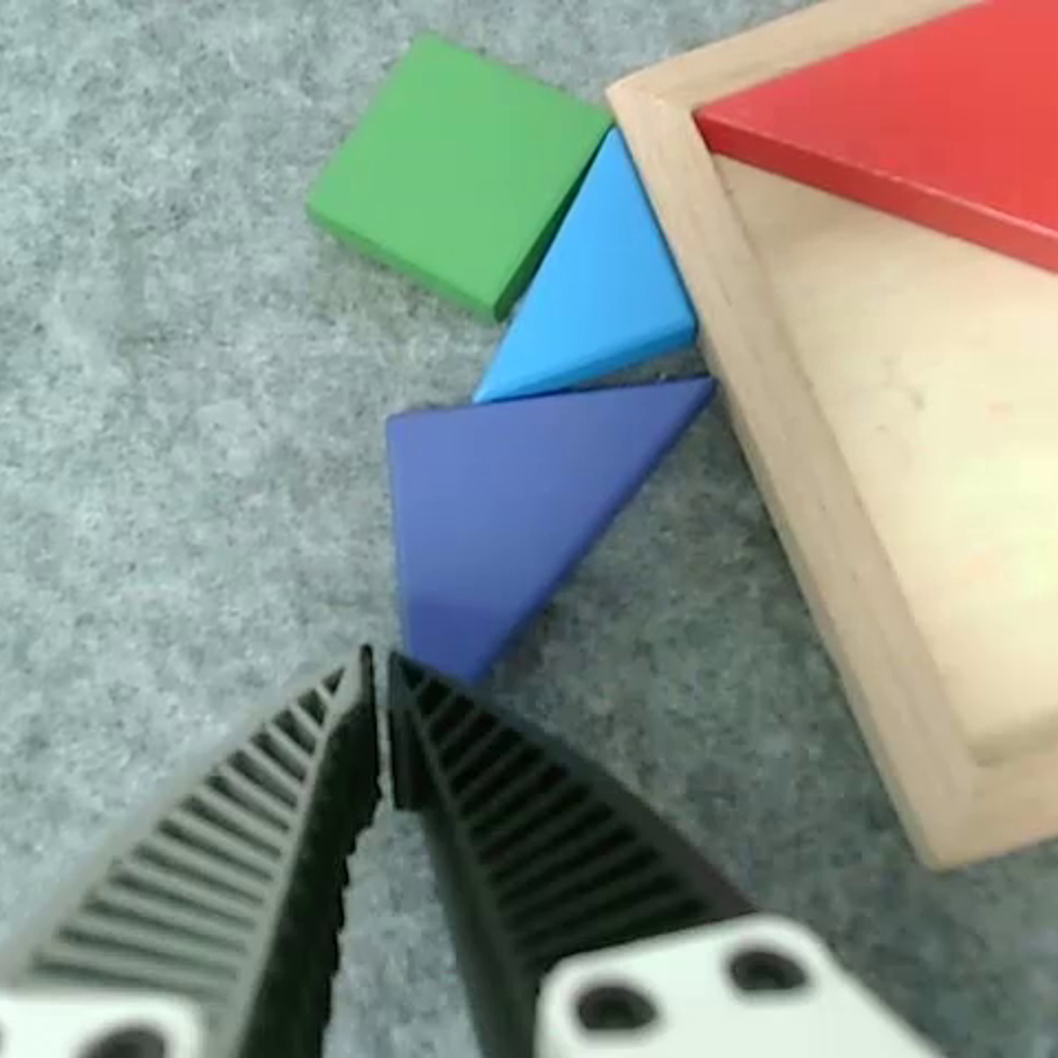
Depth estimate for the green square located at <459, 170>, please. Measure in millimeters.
150 mm
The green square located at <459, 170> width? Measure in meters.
0.035 m
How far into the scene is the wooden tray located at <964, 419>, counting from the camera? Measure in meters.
0.139 m
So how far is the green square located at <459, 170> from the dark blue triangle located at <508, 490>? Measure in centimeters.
5.1 cm
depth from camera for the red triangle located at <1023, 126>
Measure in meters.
0.140 m
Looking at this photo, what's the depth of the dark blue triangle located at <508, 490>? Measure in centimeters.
13.9 cm
